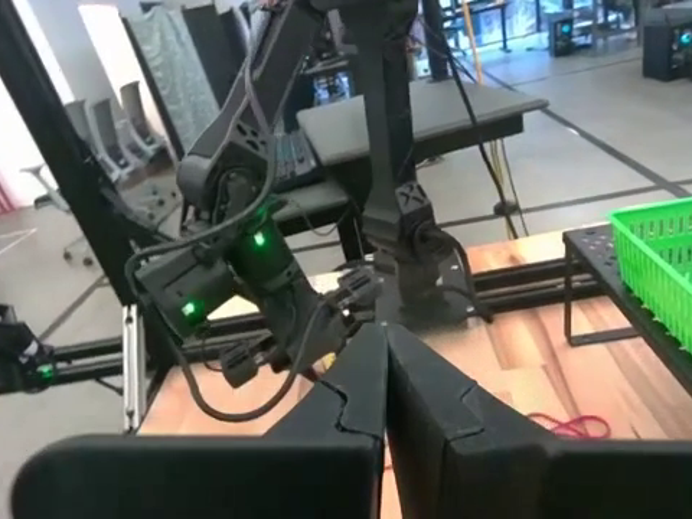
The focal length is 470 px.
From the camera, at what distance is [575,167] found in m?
3.18

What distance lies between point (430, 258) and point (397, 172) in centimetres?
11.5

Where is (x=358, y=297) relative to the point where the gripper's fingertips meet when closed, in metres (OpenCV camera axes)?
(0.002, 0.020, 0.374)

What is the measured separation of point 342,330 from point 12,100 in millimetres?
424

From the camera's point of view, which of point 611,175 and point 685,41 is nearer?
point 611,175

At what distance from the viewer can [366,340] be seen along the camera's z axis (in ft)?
0.30

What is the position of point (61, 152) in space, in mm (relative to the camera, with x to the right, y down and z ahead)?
(-316, -119, 515)

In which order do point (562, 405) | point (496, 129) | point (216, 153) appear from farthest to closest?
point (496, 129) > point (562, 405) > point (216, 153)

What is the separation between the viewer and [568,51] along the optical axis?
5.54m

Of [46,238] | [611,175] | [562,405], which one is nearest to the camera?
[562,405]

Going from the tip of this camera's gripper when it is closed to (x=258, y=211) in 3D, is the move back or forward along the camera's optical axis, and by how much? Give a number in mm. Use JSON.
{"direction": "forward", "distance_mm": 296}

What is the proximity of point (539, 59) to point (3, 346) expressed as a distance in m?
5.98

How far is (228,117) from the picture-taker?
0.40m

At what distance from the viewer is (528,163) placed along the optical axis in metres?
3.44

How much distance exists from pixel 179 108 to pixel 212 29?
84.1cm

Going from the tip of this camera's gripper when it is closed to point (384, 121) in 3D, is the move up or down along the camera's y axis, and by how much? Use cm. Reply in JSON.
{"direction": "up", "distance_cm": 16.5}

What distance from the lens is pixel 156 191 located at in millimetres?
4114

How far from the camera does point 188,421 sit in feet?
1.78

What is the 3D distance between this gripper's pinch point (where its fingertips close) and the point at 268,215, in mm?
326

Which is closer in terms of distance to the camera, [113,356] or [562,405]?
[562,405]

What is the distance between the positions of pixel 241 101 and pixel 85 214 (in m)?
0.27

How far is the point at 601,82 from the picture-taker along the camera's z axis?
487.6 centimetres

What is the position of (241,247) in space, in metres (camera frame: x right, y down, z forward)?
(-0.092, -0.011, 0.411)

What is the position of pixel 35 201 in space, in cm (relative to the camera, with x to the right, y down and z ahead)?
(-282.4, -53.1, 420.7)

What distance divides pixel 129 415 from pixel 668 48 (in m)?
5.27

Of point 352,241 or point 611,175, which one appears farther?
point 611,175

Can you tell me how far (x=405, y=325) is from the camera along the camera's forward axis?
58.4cm
